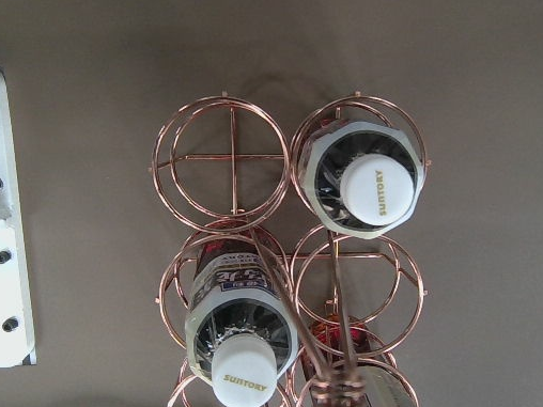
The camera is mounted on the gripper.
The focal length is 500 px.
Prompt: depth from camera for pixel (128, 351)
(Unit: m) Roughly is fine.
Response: roughly 0.45 m

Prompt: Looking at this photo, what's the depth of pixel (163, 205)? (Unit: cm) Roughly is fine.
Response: roughly 43 cm

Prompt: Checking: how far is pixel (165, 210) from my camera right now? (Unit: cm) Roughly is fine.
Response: roughly 43 cm

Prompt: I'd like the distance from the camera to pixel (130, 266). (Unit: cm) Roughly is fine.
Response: roughly 44 cm

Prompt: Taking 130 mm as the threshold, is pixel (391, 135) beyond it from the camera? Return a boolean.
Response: true

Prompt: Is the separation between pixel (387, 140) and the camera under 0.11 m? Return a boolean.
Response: false

